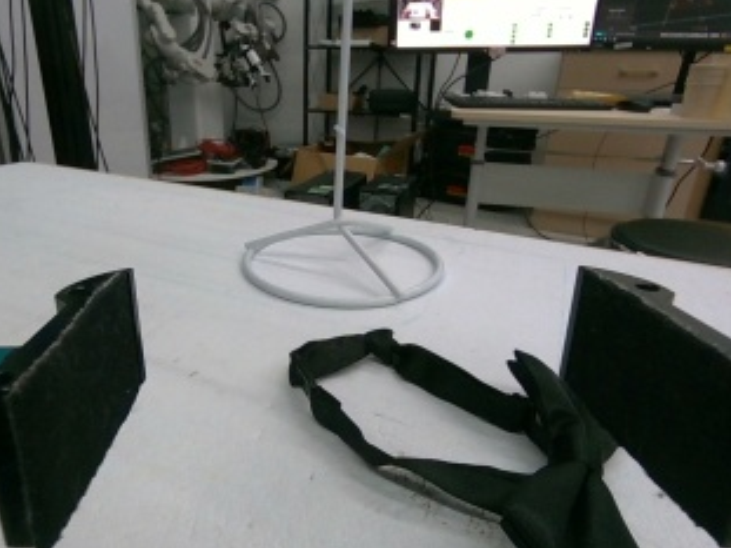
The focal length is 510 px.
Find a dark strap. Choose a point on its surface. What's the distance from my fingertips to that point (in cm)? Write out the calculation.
Where the fingertips would meet: pixel (339, 313), depth ≈ 11.2 cm
Dark strap: pixel (562, 523), depth ≈ 14.2 cm
Forward = object depth - fingertip depth = 14.2 - 11.2 = 3.0 cm
Right of the fingertips ≈ 6.5 cm
Down from the fingertips ≈ 6.1 cm
Distance = sqrt(forward^2 + right^2 + down^2) = sqrt(3.0^2 + 6.5^2 + 6.1^2) = 9.4 cm
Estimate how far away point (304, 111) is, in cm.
323.4
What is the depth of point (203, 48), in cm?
292.6
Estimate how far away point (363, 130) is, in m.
3.191
